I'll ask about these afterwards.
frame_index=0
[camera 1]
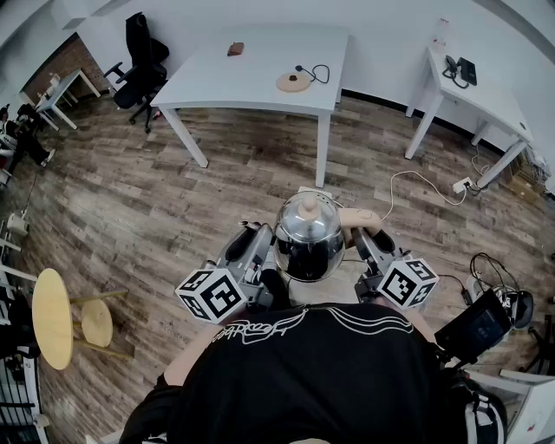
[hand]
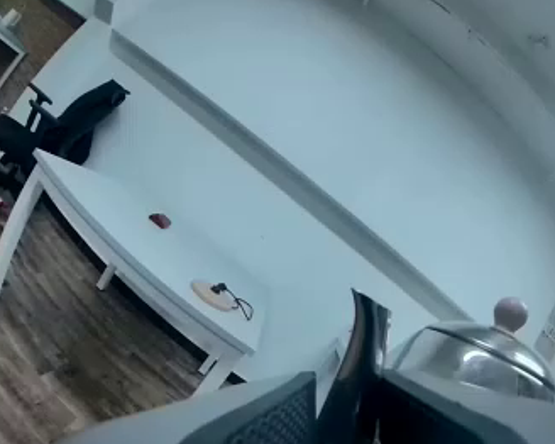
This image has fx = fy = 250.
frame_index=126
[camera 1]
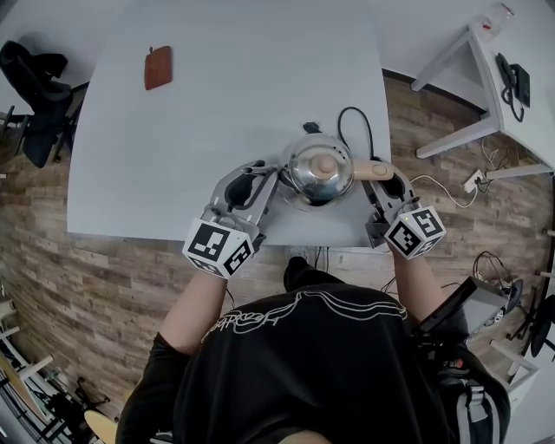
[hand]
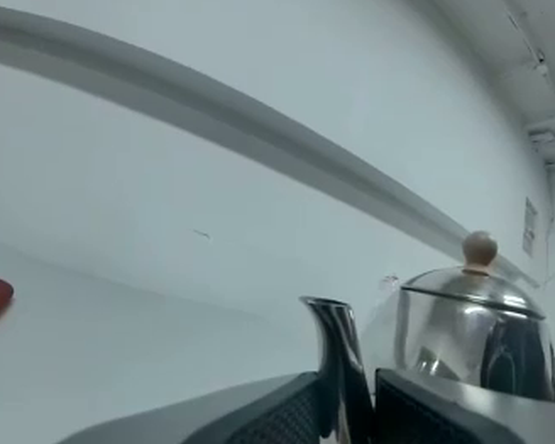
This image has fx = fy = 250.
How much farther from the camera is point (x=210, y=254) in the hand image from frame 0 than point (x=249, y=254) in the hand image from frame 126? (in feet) 1.4 ft
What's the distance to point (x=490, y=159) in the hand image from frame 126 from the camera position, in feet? 4.7 ft
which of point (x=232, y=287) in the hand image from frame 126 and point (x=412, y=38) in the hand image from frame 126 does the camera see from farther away point (x=412, y=38) in the hand image from frame 126
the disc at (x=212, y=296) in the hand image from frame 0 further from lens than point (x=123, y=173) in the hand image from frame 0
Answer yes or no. no
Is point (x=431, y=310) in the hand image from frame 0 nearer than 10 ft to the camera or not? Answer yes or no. yes
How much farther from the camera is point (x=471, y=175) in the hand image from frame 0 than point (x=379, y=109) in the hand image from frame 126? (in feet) 1.5 ft
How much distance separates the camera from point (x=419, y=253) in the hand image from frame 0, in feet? 5.0 ft
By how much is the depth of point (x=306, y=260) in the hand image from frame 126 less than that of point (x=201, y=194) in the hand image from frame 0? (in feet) 2.5 ft
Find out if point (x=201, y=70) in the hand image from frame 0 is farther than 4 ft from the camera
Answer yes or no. yes
